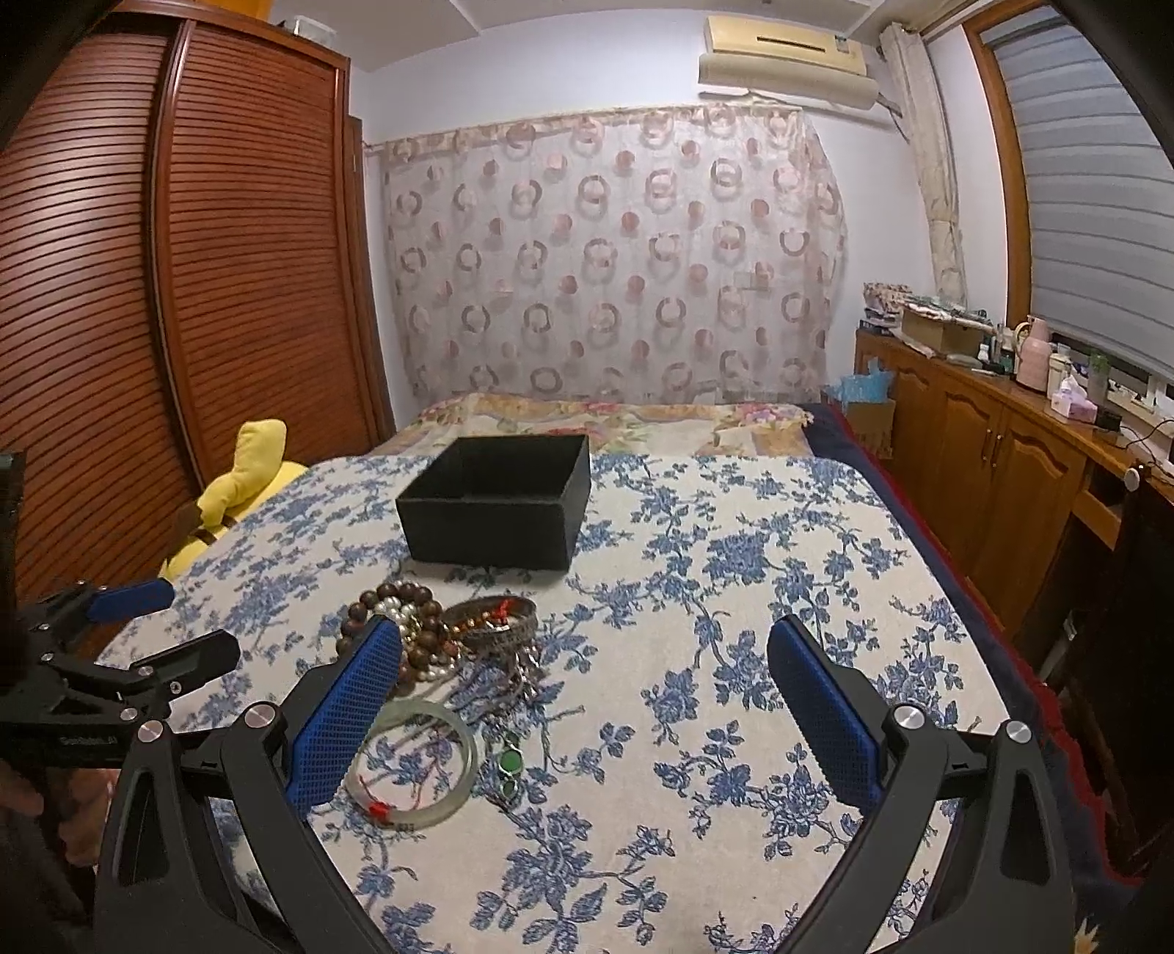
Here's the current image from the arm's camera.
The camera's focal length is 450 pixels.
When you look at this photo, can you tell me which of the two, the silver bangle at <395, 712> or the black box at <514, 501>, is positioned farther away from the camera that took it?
black box
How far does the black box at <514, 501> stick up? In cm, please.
5.7
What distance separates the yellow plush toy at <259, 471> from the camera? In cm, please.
63.8
